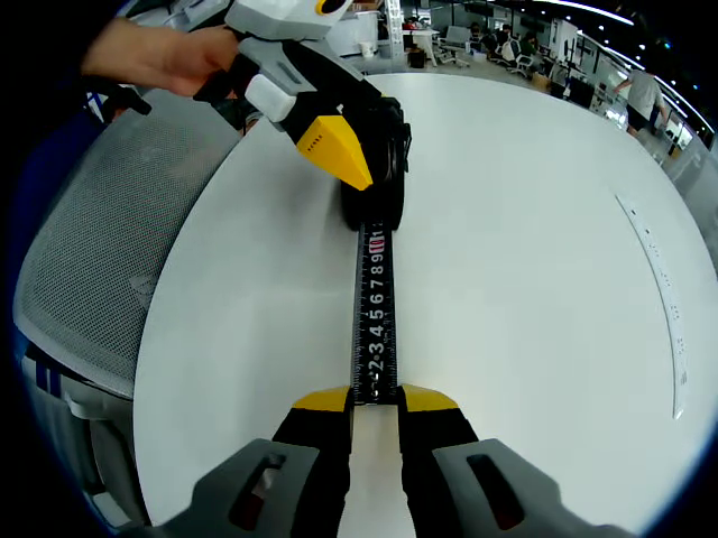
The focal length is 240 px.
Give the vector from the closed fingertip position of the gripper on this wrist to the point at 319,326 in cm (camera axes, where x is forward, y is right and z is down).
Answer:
(2.4, -3.5, -2.8)

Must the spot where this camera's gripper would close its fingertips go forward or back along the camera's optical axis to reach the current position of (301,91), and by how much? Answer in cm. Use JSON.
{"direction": "back", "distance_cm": 2.3}

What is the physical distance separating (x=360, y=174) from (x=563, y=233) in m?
0.184

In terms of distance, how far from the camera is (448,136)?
24.0 cm

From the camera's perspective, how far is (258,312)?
16.0 centimetres

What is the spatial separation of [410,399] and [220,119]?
47.3 centimetres

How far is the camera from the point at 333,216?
19.4 centimetres

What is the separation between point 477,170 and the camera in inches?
8.03

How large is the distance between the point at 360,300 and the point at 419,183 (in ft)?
0.428

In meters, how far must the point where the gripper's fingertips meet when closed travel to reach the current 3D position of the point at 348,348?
0.028

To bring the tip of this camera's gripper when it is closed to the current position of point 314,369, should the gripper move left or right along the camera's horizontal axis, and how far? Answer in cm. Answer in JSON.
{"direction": "left", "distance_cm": 3.7}

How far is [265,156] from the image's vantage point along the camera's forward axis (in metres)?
0.271

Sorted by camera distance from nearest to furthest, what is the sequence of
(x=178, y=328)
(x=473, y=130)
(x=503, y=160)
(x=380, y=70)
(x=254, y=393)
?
(x=254, y=393) → (x=178, y=328) → (x=503, y=160) → (x=473, y=130) → (x=380, y=70)

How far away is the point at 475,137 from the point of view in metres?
0.237

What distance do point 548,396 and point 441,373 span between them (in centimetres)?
7.8

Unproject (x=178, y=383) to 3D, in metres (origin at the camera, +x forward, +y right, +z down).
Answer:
(0.137, -0.159, 0.092)

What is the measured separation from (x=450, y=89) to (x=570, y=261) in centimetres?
39.6

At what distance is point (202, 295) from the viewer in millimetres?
175

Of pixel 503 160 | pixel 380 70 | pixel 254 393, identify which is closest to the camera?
pixel 254 393

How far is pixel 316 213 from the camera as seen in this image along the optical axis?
0.199 metres

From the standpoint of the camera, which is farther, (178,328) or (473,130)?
(473,130)

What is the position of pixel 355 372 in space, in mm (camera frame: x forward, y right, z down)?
(114, -6, 50)

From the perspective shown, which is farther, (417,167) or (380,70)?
(380,70)

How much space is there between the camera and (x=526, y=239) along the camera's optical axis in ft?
0.528

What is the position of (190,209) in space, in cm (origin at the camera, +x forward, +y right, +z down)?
(26.6, -25.7, -9.5)

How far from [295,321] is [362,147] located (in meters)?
0.120

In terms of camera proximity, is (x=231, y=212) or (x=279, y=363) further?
(x=231, y=212)
